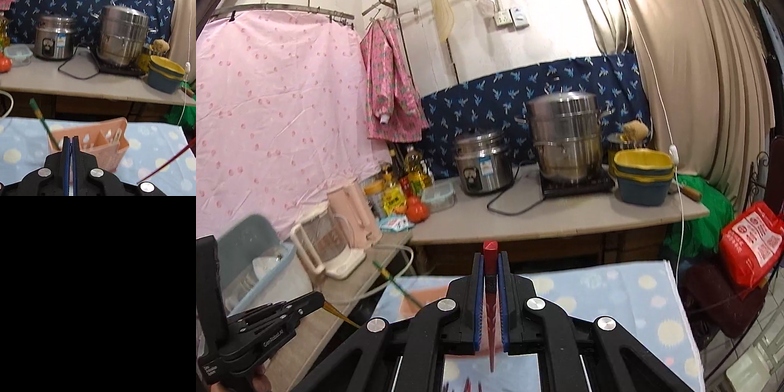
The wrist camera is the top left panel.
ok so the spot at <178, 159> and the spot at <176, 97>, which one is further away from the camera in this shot the spot at <176, 97>
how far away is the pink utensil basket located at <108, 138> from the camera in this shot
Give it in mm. 398 mm
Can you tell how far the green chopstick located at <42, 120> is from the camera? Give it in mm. 277 mm
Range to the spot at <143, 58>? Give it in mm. 1025 mm
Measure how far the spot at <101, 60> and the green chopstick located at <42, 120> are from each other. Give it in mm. 685 mm
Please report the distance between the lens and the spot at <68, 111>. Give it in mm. 831 mm
